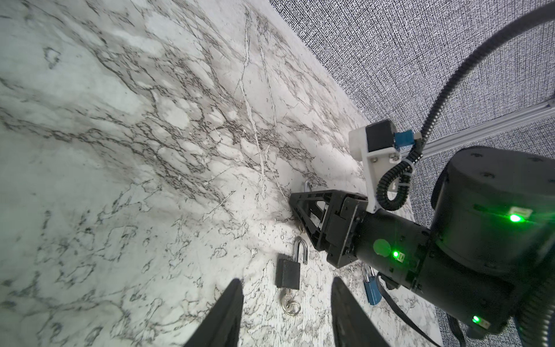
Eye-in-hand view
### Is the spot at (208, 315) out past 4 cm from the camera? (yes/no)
yes

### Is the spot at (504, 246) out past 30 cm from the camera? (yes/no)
no

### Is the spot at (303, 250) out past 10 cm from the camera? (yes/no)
yes

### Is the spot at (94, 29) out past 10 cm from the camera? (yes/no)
yes

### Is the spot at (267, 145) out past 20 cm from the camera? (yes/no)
yes

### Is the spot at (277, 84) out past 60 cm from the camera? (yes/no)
no

